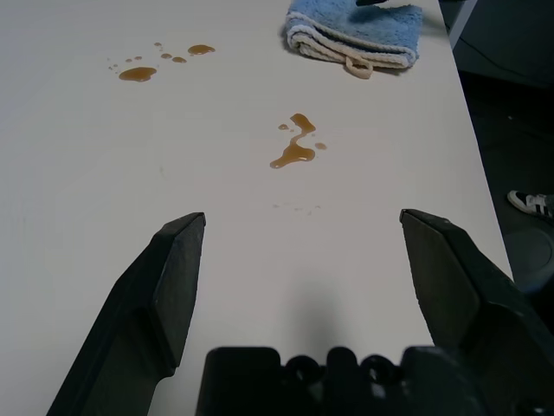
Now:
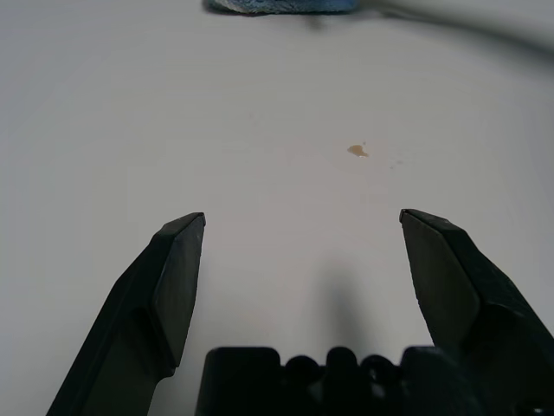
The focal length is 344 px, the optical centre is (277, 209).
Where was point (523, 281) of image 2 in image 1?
hidden
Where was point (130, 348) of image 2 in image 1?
on the gripper
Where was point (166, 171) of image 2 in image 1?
[75, 206]
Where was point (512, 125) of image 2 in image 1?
[412, 135]
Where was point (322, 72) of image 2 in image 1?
[237, 94]
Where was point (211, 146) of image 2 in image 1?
[125, 176]
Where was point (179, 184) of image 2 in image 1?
[90, 218]
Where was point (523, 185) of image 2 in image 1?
[424, 188]
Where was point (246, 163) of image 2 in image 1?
[162, 190]
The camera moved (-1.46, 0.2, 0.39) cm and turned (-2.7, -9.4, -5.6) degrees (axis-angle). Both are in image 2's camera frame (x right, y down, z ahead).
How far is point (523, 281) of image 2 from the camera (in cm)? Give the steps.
Match in image 1: hidden, so can't triangulate
Depth: about 18.7 cm
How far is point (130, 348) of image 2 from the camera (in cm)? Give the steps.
Match in image 1: it moves with the camera, so can't triangulate
Depth: about 7.5 cm
